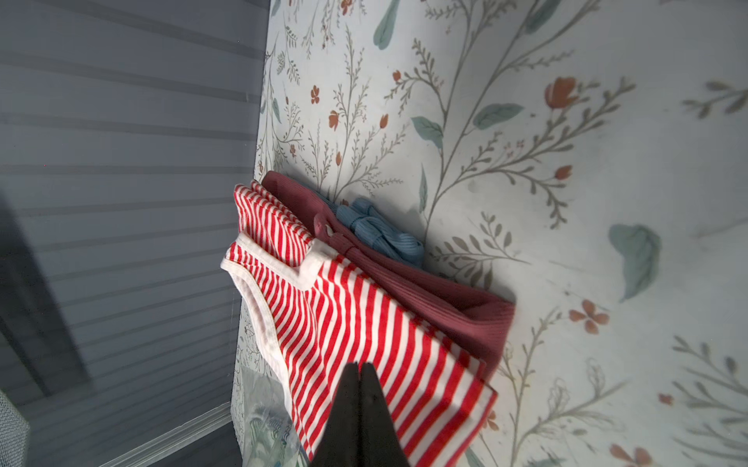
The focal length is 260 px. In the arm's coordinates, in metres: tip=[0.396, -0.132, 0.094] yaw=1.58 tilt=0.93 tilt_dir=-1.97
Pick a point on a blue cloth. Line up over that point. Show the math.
Blue cloth: at (349, 215)
Where the gripper would land: (452, 328)
Gap right in the picture ≈ -0.092 m
Gap up in the picture ≈ 0.047 m
Picture right, in the arm's axes = (cos(yaw), sin(yaw)) = (cos(1.58), sin(1.58)) = (-0.009, 1.000)
Picture up, in the arm's axes = (-sin(yaw), cos(yaw)) = (-1.000, -0.009)
Move = gap right * picture right + gap up * picture up = -0.092 * (-0.009, 1.000) + 0.047 * (-1.000, -0.009) = (-0.046, -0.092) m
New position = tip + move = (0.396, -0.132) + (-0.046, -0.092) = (0.350, -0.224) m
Length of the move = sqrt((-0.046)^2 + (-0.092)^2) = 0.103 m
Already lined up (within 0.02 m)? 0.103 >= 0.02, so no
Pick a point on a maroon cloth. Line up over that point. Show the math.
Maroon cloth: at (471, 315)
Where the gripper would land: (452, 328)
Gap right in the picture ≈ 0.004 m
Gap up in the picture ≈ 0.005 m
Picture right, in the arm's axes = (cos(yaw), sin(yaw)) = (cos(1.58), sin(1.58)) = (-0.009, 1.000)
Picture up, in the arm's axes = (-sin(yaw), cos(yaw)) = (-1.000, -0.009)
Move = gap right * picture right + gap up * picture up = 0.004 * (-0.009, 1.000) + 0.005 * (-1.000, -0.009) = (-0.005, 0.004) m
New position = tip + move = (0.396, -0.132) + (-0.005, 0.004) = (0.391, -0.128) m
Length of the move = sqrt((-0.005)^2 + 0.004^2) = 0.006 m
Already lined up (within 0.02 m)? 0.006 < 0.02, so yes
